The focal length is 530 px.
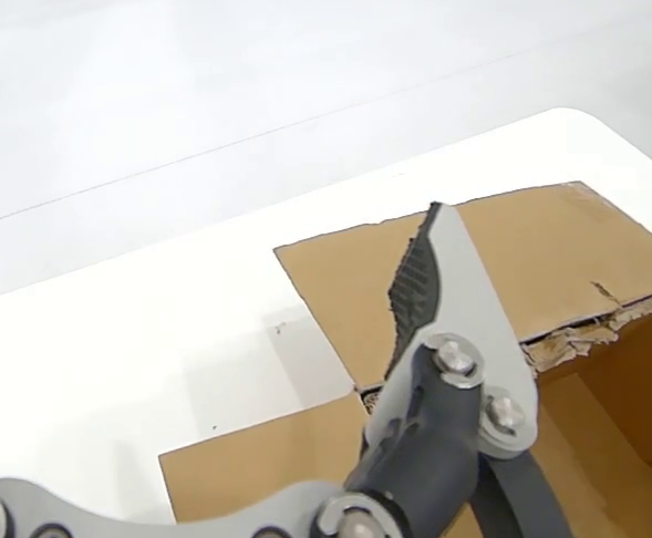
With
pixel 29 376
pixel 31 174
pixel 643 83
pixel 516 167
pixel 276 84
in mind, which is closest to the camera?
pixel 29 376

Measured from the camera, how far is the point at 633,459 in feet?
1.792

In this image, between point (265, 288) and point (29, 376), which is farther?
point (265, 288)

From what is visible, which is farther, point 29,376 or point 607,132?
point 607,132

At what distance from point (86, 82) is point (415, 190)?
50.53 inches

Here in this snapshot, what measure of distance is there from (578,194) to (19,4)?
197.6cm

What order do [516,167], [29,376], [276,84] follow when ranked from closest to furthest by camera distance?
[29,376], [516,167], [276,84]

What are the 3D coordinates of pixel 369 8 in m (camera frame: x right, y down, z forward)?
(0.196, -1.052, 2.161)

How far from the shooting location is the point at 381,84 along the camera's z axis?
1877 millimetres

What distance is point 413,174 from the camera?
2.295 feet

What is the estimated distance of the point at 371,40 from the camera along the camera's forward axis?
2.023 metres

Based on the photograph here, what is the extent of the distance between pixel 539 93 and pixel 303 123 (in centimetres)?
91.0

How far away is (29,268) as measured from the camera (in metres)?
1.133

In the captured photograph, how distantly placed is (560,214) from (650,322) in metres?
0.109

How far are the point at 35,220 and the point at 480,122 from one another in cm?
144.3

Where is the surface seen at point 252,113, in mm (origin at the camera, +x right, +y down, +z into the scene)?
(-211, -481, 1634)

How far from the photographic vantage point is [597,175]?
0.794 meters

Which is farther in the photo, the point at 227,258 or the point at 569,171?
the point at 569,171

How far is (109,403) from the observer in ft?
1.462

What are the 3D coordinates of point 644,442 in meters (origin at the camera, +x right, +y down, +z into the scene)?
(0.256, 0.139, 0.539)

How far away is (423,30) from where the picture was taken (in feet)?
7.040

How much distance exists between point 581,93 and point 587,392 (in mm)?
1867

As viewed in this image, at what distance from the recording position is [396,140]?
1737mm
